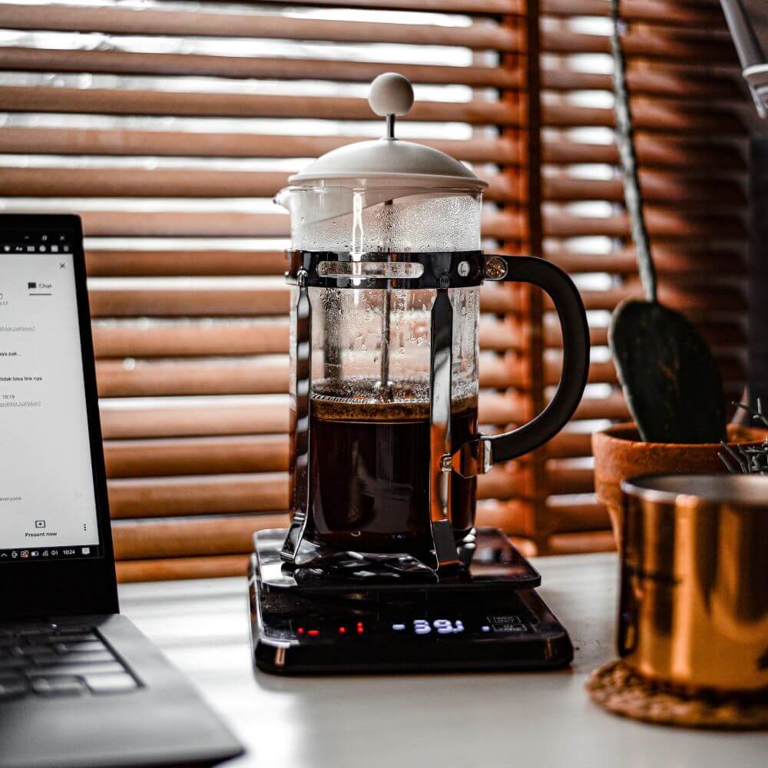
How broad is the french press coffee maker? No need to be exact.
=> roughly 0.15 m
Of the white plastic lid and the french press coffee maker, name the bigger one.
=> the french press coffee maker
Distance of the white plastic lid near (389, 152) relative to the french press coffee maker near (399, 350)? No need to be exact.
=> roughly 0.10 m
